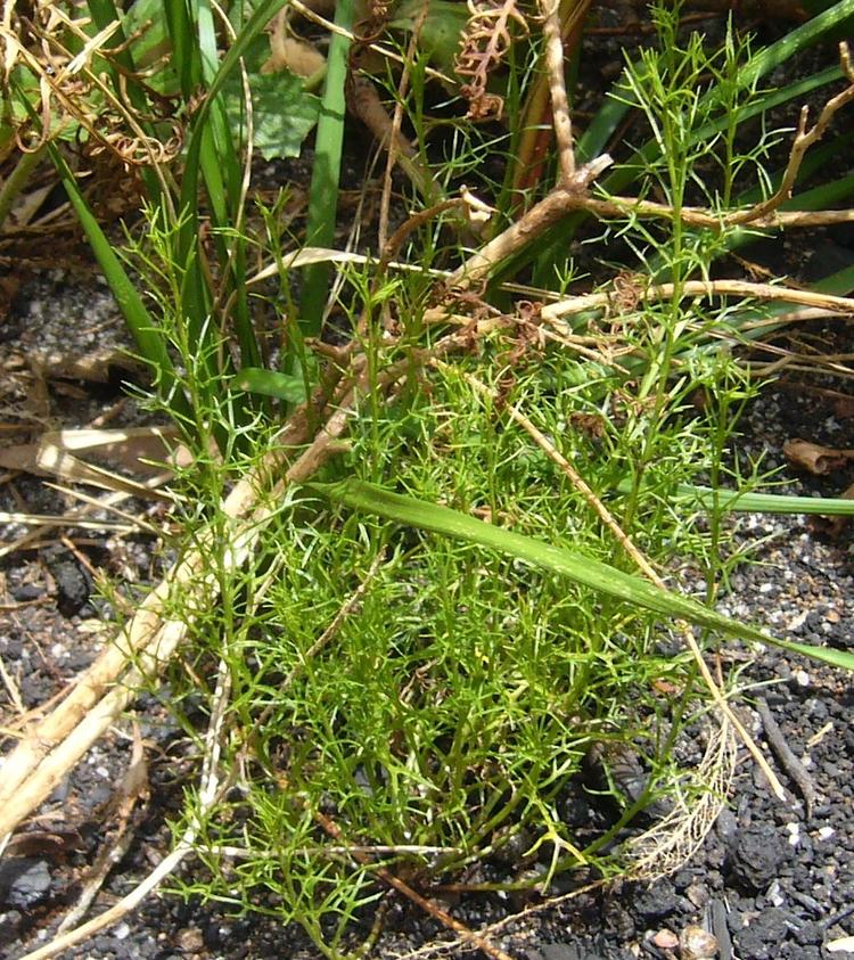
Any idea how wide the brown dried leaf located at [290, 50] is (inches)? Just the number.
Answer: 0.9
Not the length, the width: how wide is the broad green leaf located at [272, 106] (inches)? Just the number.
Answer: 1.8
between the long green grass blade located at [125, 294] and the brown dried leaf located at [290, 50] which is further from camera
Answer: brown dried leaf
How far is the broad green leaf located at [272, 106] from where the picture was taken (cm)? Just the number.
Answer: 79.3
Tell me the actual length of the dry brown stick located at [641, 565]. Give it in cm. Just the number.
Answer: 17.9
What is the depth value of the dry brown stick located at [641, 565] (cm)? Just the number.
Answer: 61.8
